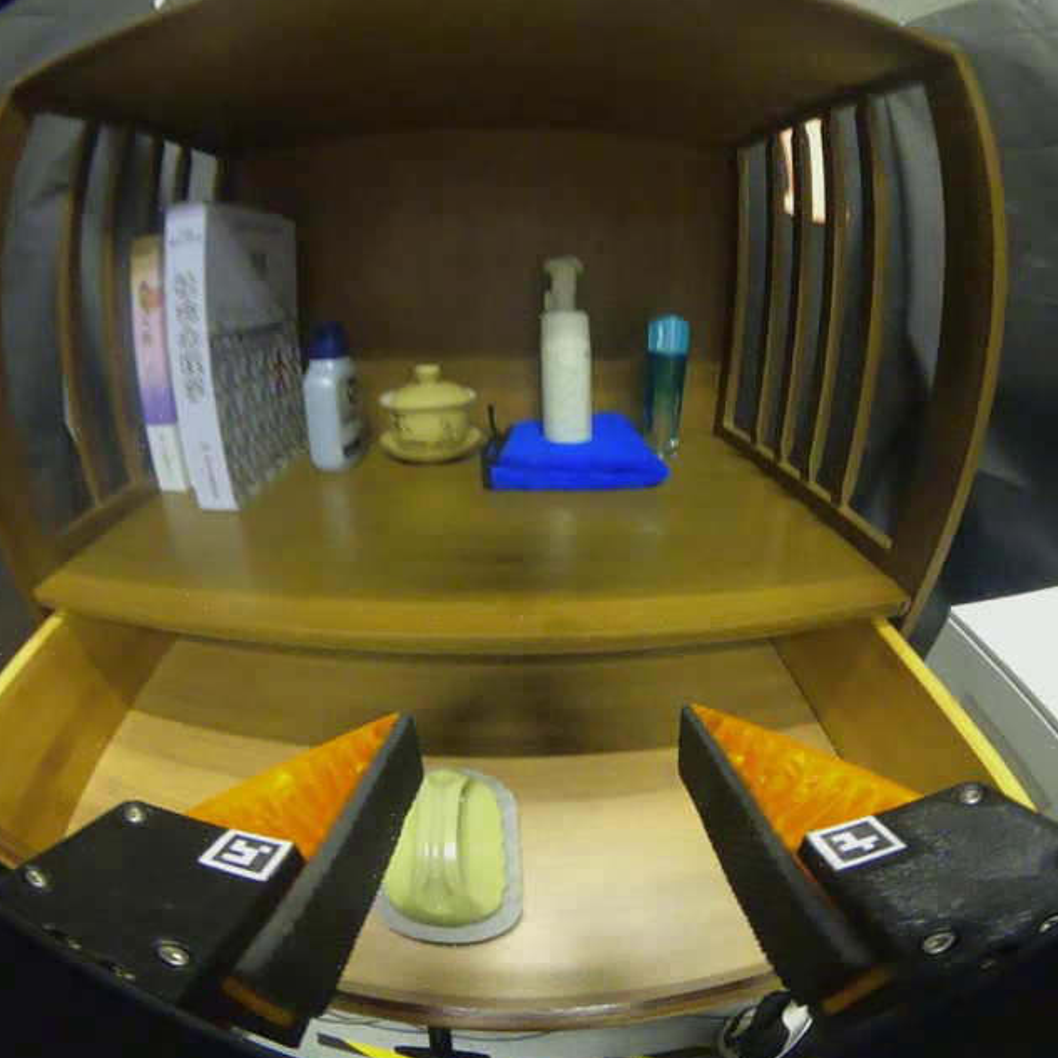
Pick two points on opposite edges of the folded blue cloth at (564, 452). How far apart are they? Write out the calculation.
Real span ≈ 11.8 cm
Endpoints: (497, 455), (651, 449)
Apparent span = sqrt((651 - 497)^2 + (455 - 449)^2) = 154 px
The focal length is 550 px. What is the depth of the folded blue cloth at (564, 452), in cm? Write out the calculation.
Depth = focal length * real span / apparent span = 550 * 11.8 / 154 = 42.1 cm
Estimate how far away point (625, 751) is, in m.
0.278
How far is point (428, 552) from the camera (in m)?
0.307
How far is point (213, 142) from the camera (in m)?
0.344
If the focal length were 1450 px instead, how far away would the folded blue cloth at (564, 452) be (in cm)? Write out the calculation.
Depth = focal length * real span / apparent span = 1450 * 11.8 / 154 = 111.1 cm
